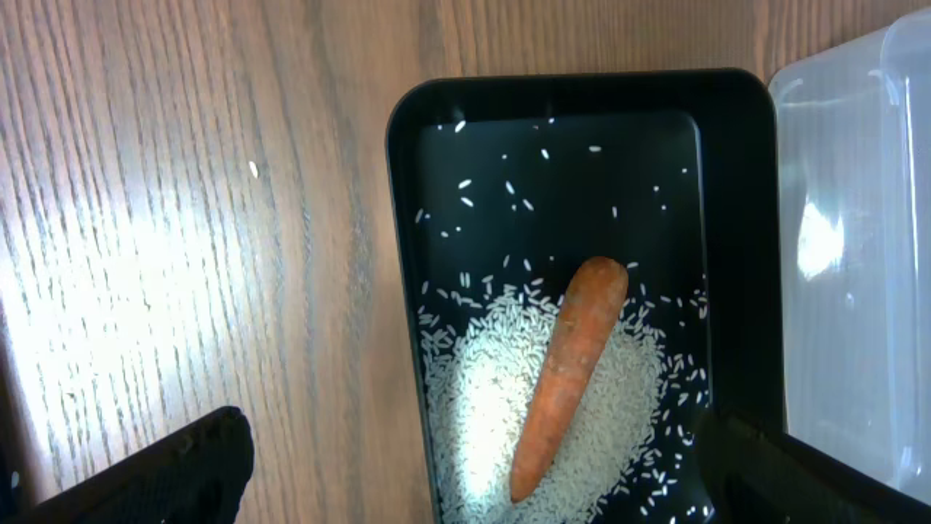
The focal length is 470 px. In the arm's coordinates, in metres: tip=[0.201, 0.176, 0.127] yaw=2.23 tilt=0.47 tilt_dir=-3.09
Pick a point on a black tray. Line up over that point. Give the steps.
Black tray: at (680, 125)
Going straight down, the gripper lands at: (385, 309)
Offset right in the image ≈ 0.157 m
Offset up in the image ≈ 0.097 m
Image right, in the arm's axes = (cos(yaw), sin(yaw)) = (cos(2.23), sin(2.23)) = (-0.612, 0.790)
Image up, in the arm's axes = (-sin(yaw), cos(yaw)) = (-0.790, -0.612)
Move = offset right · image right + offset up · image up = 0.157 · (-0.612, 0.790) + 0.097 · (-0.790, -0.612) = (-0.173, 0.065) m
Target = tip + move = (0.201, 0.176) + (-0.173, 0.065) = (0.028, 0.241) m
Length of the move = √((-0.173)² + 0.065²) = 0.185 m
Already lined up (within 0.02 m)? 0.185 ≥ 0.02, so no
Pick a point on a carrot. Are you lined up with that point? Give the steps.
Carrot: at (597, 293)
Going straight down, the gripper lands at: (385, 309)
Offset right in the image ≈ 0.095 m
Offset up in the image ≈ 0.010 m
Image right, in the arm's axes = (cos(yaw), sin(yaw)) = (cos(2.23), sin(2.23)) = (-0.612, 0.790)
Image up, in the arm's axes = (-sin(yaw), cos(yaw)) = (-0.790, -0.612)
Move = offset right · image right + offset up · image up = 0.095 · (-0.612, 0.790) + 0.010 · (-0.790, -0.612) = (-0.066, 0.069) m
Target = tip + move = (0.201, 0.176) + (-0.066, 0.069) = (0.135, 0.245) m
Length of the move = √((-0.066)² + 0.069²) = 0.095 m
Lined up (within 0.02 m)? 0.095 ≥ 0.02, so no
